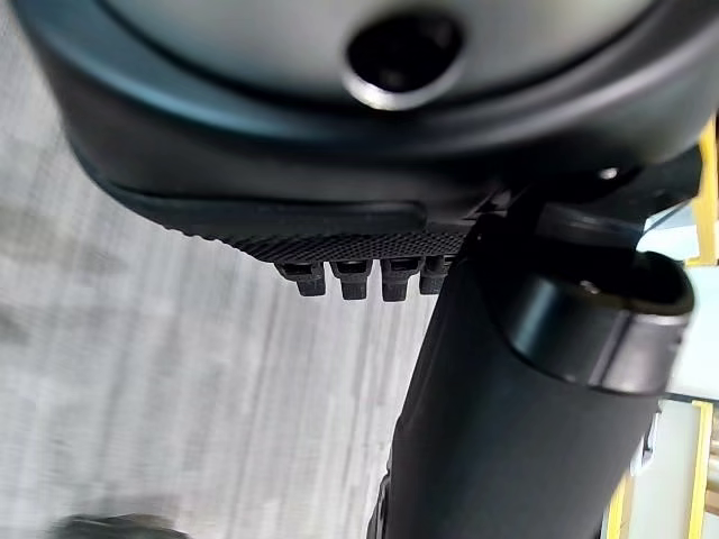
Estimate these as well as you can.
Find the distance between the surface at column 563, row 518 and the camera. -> 2.7 in
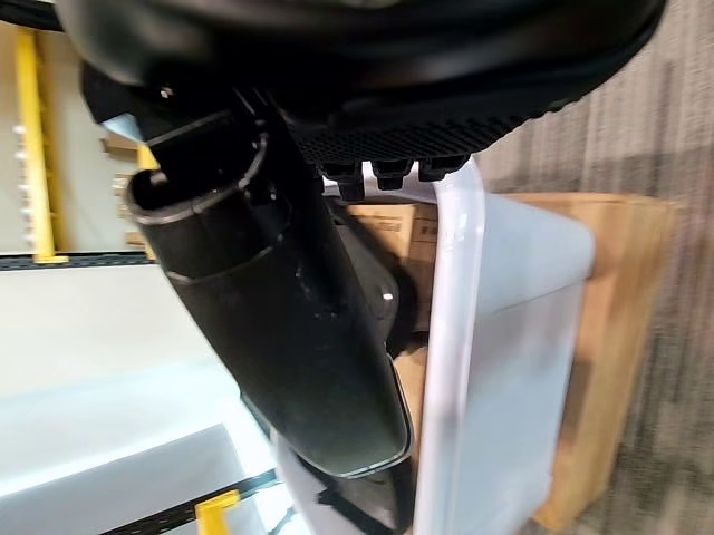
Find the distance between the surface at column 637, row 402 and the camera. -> 21.9 in
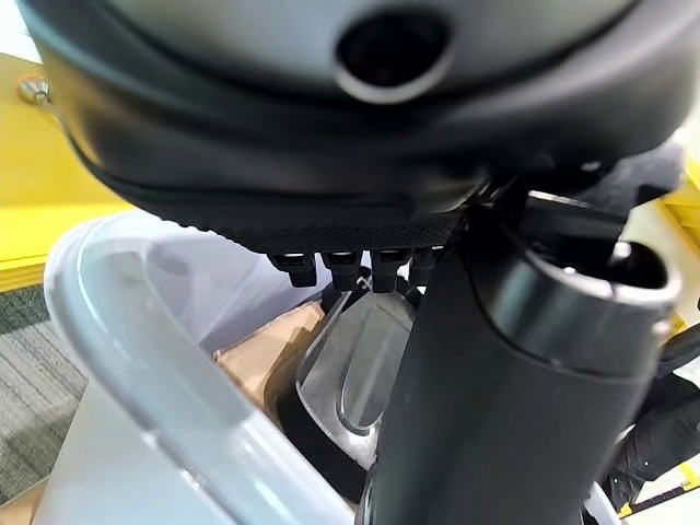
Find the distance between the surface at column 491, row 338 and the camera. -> 2.4 in
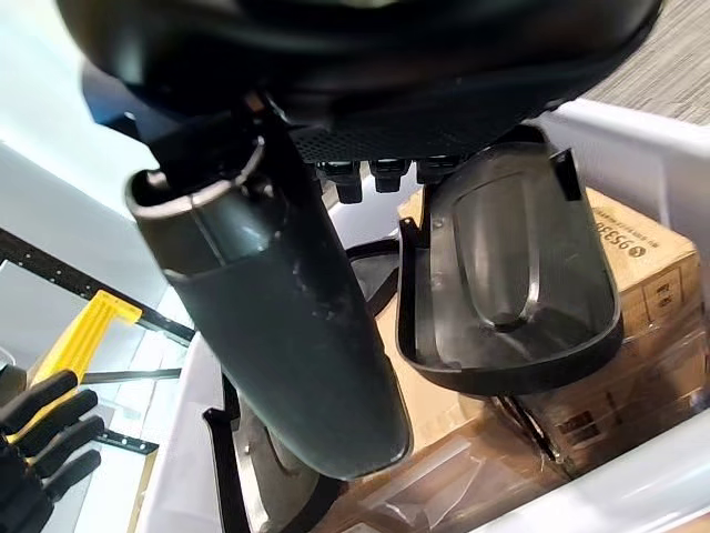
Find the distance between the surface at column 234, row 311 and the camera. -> 2.5 in
